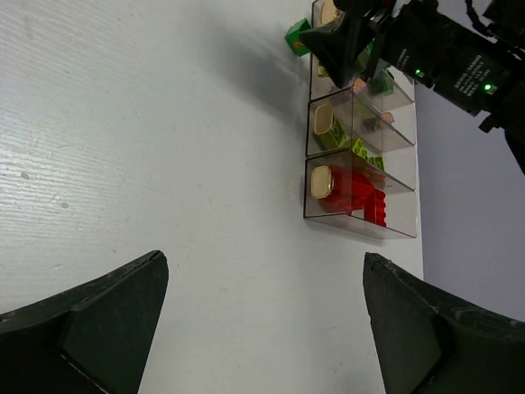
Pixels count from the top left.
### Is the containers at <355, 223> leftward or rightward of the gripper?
right

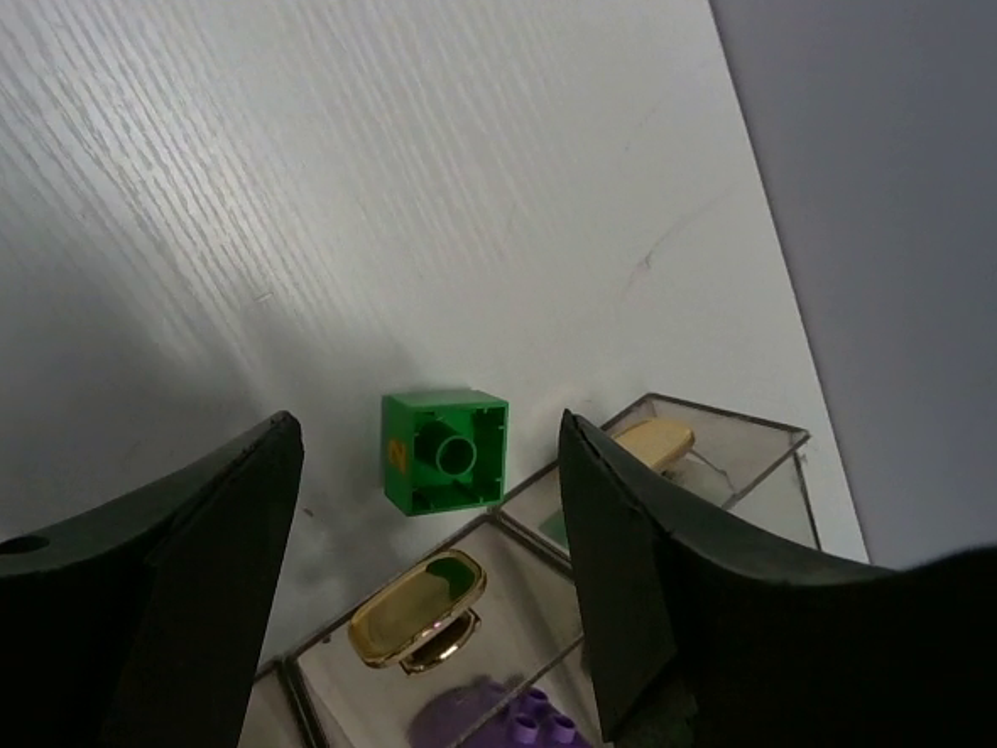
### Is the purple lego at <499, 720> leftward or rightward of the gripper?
right

